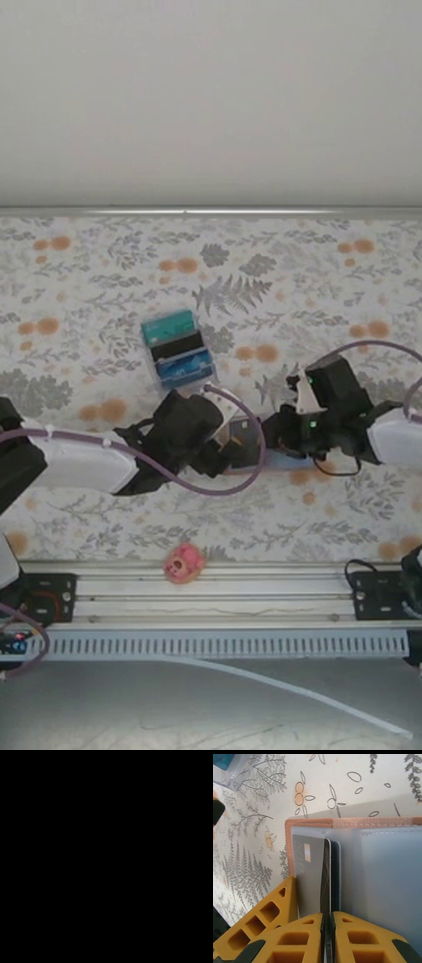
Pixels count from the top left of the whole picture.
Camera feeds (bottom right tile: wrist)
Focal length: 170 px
lateral delta fingertips to the dark VIP card seen at 314,872
I need it in centimeters.
=> left 1
need to line up on the card holder seen at 361,822, how much each way
I need it in centimeters.
=> right 2 and up 5
up or down, end-effector frame, gripper line to the dark blue card seen at 335,876, how far
I need it in centimeters.
=> up 2
Ignoring left-right and up-down, how far ahead of the fingers along the gripper's axis is the card holder seen at 361,822, in centimeters?
=> 2
